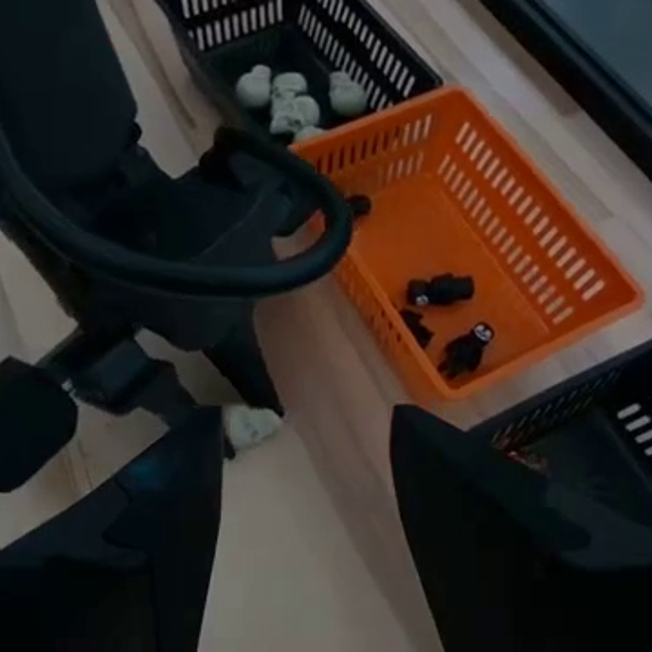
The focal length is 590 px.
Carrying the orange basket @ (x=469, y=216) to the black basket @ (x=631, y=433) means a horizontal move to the right in the frame.
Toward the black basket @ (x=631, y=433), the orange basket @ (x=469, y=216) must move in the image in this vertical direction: down.
